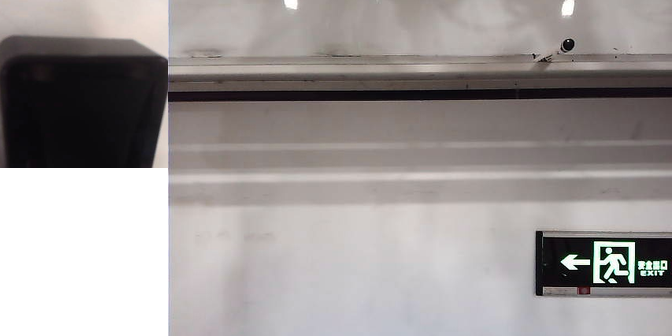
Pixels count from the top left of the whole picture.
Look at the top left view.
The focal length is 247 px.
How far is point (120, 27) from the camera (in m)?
0.11
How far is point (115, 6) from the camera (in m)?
0.10
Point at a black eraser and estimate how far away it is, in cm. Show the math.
Pixel: (84, 136)
Edges: (6, 143), (156, 145)
Apparent size = √((156 - 6)² + (145 - 143)²) = 150 px
Real size ≈ 4.9 cm
Depth = focal length · real size / apparent size = 247 · 4.9 / 150 = 8.1 cm
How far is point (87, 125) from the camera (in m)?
0.08
